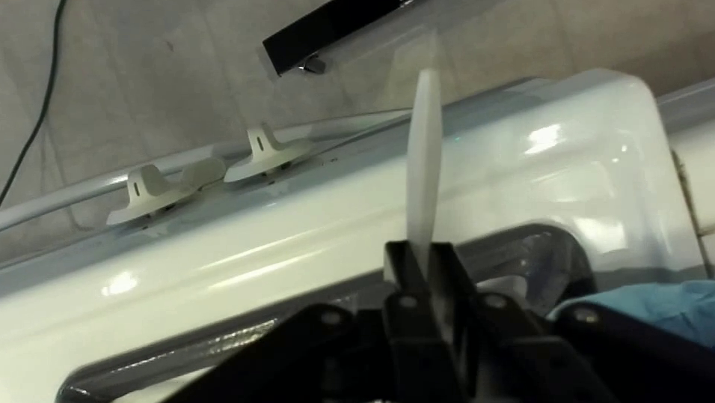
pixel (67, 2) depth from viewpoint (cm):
126.1
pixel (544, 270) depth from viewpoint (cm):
24.0
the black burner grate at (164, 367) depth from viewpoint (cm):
26.1
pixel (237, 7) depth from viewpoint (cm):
120.7
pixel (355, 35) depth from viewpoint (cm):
110.7
